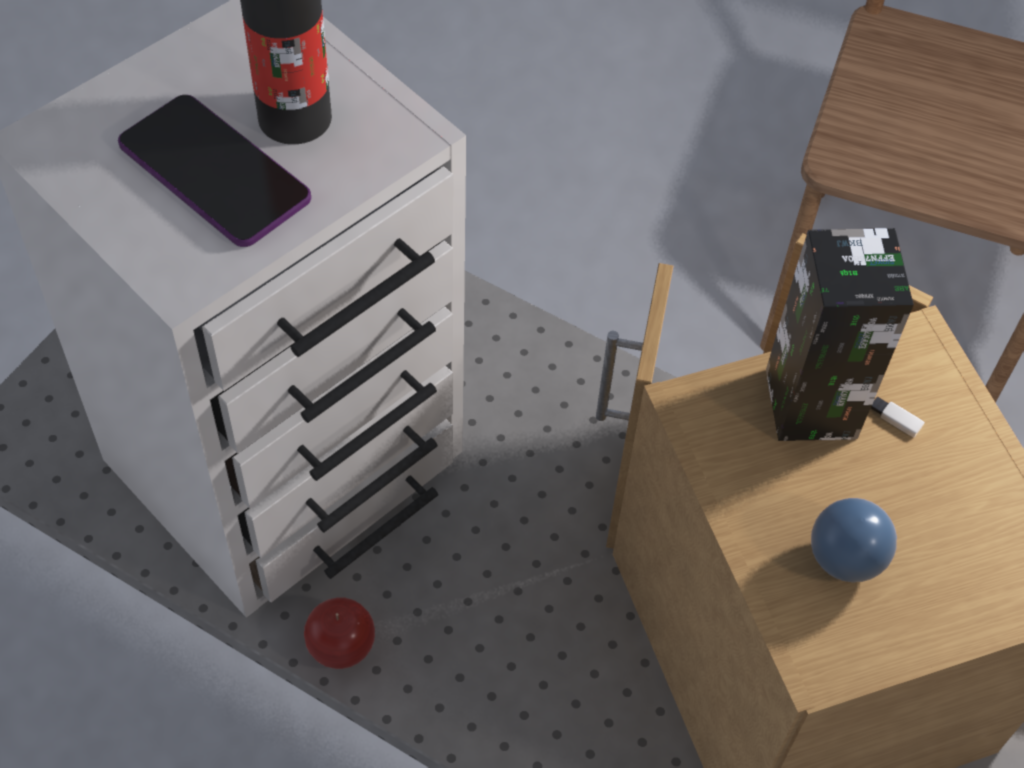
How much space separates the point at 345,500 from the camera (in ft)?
4.97

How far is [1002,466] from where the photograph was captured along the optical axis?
1300mm

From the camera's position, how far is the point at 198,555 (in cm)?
154.5

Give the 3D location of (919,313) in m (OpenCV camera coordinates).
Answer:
(0.368, -0.064, 1.388)

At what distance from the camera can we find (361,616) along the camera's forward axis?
4.874 feet

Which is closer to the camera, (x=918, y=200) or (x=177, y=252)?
(x=177, y=252)

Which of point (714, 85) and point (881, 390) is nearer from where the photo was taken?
point (881, 390)

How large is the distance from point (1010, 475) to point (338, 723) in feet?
4.20

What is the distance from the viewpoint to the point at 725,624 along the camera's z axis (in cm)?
128.8

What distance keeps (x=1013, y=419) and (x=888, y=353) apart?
154.2 centimetres

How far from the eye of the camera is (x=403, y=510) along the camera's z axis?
1547 millimetres

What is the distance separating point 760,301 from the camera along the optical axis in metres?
2.76

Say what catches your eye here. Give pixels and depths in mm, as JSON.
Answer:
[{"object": "phone", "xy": [215, 170], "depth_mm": 1208}, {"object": "USB stick", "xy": [897, 416], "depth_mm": 1315}]

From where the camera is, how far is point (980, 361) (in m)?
2.70

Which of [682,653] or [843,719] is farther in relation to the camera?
[682,653]

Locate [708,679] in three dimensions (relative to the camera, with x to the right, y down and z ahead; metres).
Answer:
(0.176, 0.265, 1.378)

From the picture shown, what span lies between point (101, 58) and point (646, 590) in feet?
6.54

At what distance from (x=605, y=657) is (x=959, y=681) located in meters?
0.40
